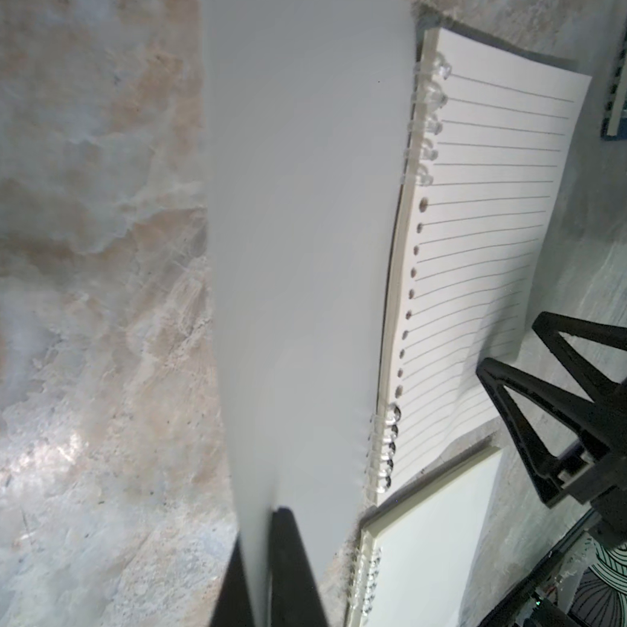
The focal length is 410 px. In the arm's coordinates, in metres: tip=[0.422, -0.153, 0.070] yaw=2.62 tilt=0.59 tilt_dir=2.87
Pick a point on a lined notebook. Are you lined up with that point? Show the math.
Lined notebook: pixel (498, 106)
Where the gripper would land: (172, 390)
Offset right in the picture ≈ 0.169 m
Offset up in the picture ≈ 0.094 m
Picture right, in the arm's axes = (cos(yaw), sin(yaw)) = (cos(2.62), sin(2.62)) = (-0.867, 0.498)
Picture up, in the arm's axes = (-sin(yaw), cos(yaw)) = (-0.498, -0.867)
Move = offset right · picture right + offset up · picture up = 0.169 · (-0.867, 0.498) + 0.094 · (-0.498, -0.867) = (-0.193, 0.003) m
Target = tip + move = (0.422, -0.153) + (-0.193, 0.003) = (0.229, -0.150) m
Distance to move = √((-0.193)² + 0.003²) = 0.193 m
Lined up (within 0.02 m)? 0.193 ≥ 0.02, so no
